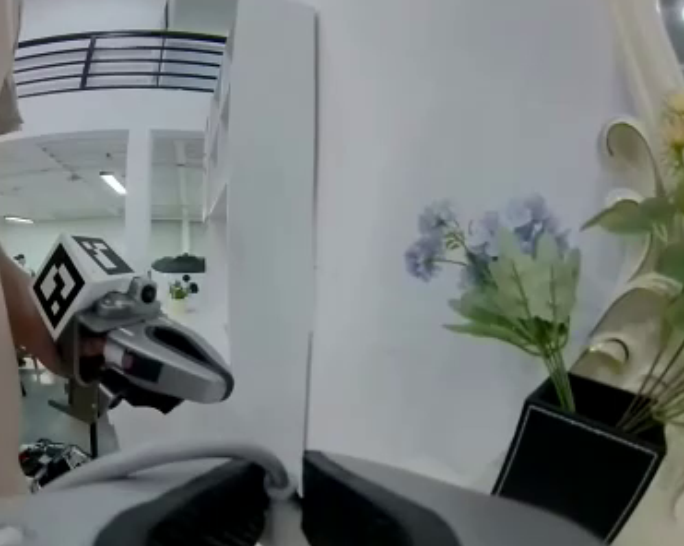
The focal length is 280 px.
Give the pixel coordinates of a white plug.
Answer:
(279, 530)

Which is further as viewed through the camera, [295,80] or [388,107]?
[295,80]

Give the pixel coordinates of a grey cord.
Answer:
(128, 465)

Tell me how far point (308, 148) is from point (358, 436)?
2.613ft

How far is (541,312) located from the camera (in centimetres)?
20.3

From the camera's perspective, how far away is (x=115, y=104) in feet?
6.957

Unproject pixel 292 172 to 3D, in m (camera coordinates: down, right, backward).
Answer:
(-0.291, -0.135, -0.782)

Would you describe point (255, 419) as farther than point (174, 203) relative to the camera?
No

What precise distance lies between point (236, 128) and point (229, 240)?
12.44 inches

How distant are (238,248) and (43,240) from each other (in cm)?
495.8

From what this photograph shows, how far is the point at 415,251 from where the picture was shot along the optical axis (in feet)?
0.972

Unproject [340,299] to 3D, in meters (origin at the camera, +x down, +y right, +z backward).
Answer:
(0.067, -0.004, -0.705)

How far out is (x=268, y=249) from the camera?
75.7 cm

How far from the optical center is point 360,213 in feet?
2.105

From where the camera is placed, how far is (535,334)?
20.2 cm

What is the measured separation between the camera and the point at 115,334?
0.162m

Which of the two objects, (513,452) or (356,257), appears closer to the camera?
(513,452)

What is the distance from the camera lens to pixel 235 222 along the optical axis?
0.708m

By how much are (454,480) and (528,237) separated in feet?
1.202
